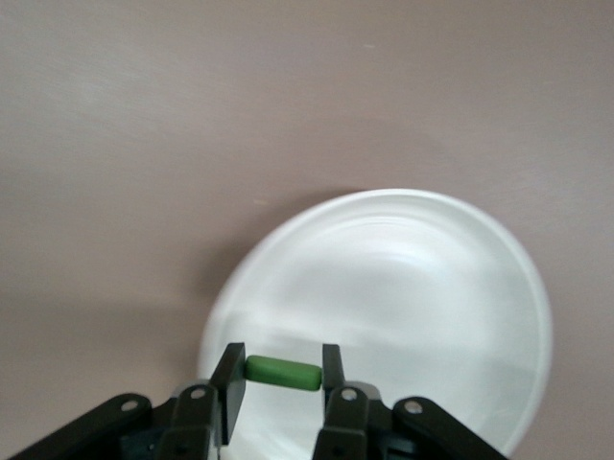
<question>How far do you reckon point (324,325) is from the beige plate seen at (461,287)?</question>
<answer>87mm</answer>
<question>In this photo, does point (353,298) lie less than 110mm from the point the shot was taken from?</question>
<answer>No</answer>
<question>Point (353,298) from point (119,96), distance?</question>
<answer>168mm</answer>
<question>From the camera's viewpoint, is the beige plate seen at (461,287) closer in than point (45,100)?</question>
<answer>No</answer>
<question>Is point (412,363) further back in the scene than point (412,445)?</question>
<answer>Yes</answer>
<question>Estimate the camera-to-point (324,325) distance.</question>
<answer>216mm</answer>
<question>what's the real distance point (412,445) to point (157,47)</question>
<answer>208mm</answer>
